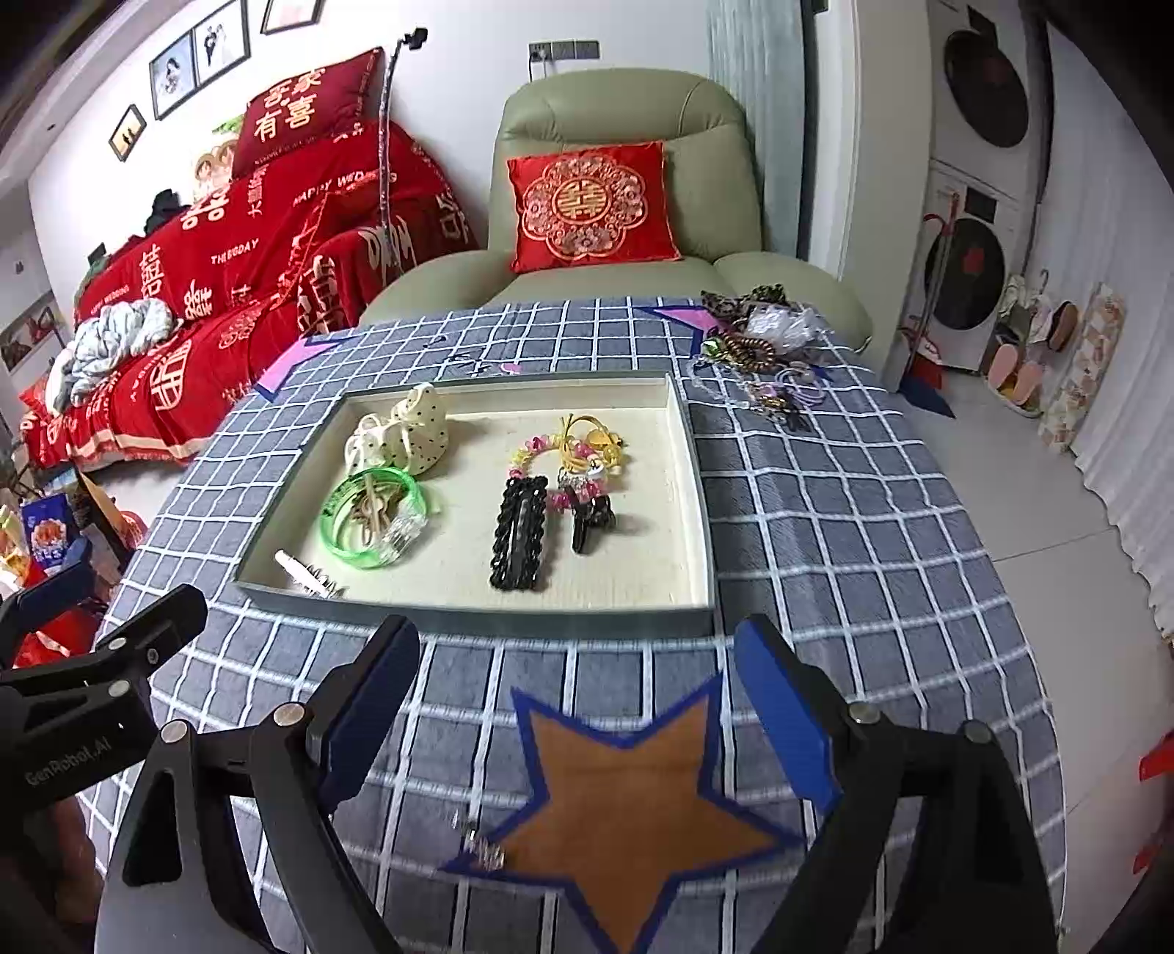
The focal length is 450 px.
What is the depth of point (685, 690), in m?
0.209
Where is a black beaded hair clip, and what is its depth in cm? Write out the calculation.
Position in the image: (523, 501)
Edges: (496, 529), (542, 536)
Span in the image = sqrt((542 - 496)^2 + (536 - 529)^2) = 47 px
True span: about 2.8 cm
Depth = focal length * true span / span in the image = 450 * 2.8 / 47 = 26.8 cm
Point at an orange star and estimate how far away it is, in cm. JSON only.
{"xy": [625, 820], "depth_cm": 16.6}
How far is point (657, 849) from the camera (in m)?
0.154
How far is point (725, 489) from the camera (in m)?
0.300
